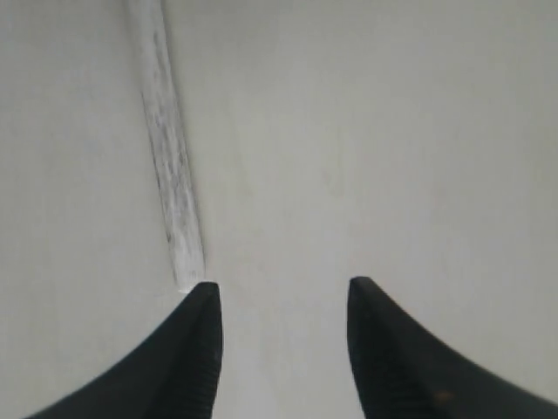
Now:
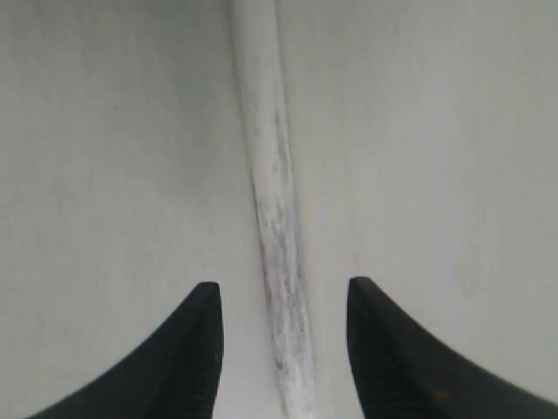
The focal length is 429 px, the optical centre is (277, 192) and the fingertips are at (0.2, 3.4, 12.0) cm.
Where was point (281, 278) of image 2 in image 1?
[165, 163]
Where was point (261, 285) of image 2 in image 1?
[153, 169]
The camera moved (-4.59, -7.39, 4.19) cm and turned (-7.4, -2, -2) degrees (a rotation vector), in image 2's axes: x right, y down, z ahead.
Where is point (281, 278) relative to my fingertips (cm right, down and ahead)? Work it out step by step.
Match in image 1: (165, 163)
Lens distortion: small
Without the rotation = (165, 163) rotated by (7.4, 2, 2) degrees = (181, 103)
Disparity in y = 103 − 278 = -175 px
Pixels from centre = 103 − 192 = -89 px
Depth = (focal length × move down − pixels from centre × move ahead) / disparity = (429 × (-7.39) − (-89) × 4.19) / (-175) = (-3170.31 − (-372.91)) / (-175) = -2797.4 / (-175) = 16.0 cm
Right of the camera = (x − centre x) × depth / focal length = (281 − 277) × 16.0 / 429 = 0.1 cm
Down from the camera = (y − centre y) × depth / focal length = (278 − 192) × 16.0 / 429 = 3.2 cm
From the fingertips = (right, down, depth) − fingertips = (0.1, 3.2, 16.0) − (0.2, 3.4, 12.0) = (-0.1, -0.2, 4.0) cm
Is that point where the fingertips would close? no
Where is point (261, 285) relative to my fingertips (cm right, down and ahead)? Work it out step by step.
Match in image 1: (153, 169)
Lens distortion: small
Without the rotation = (153, 169) rotated by (7.4, 2, 2) degrees = (169, 109)
Disparity in y = 109 − 285 = -176 px
Pixels from centre = 109 − 192 = -83 px
Depth = (focal length × move down − pixels from centre × move ahead) / disparity = (429 × (-7.39) − (-83) × 4.19) / (-176) = (-3170.31 − (-347.77)) / (-176) = -2822.54 / (-176) = 16.0 cm
Right of the camera = (x − centre x) × depth / focal length = (261 − 277) × 16.0 / 429 = -0.6 cm
Down from the camera = (y − centre y) × depth / focal length = (285 − 192) × 16.0 / 429 = 3.5 cm
From the fingertips = (right, down, depth) − fingertips = (-0.6, 3.5, 16.0) − (0.2, 3.4, 12.0) = (-0.8, 0.1, 4.0) cm
Is that point where the fingertips would close? no
